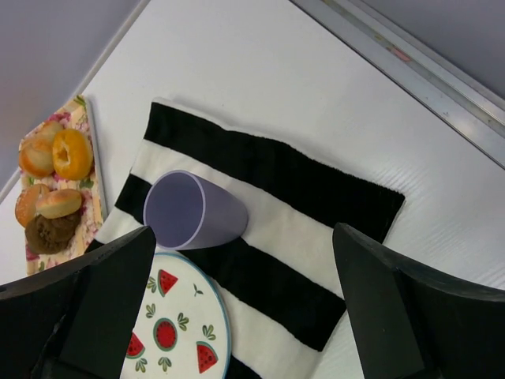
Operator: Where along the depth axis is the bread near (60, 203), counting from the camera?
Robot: The bread near (60, 203) sits about 19.1 in away.
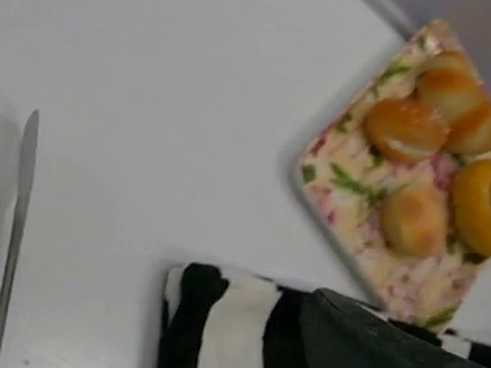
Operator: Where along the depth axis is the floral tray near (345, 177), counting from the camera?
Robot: The floral tray near (345, 177) sits about 20.9 in away.
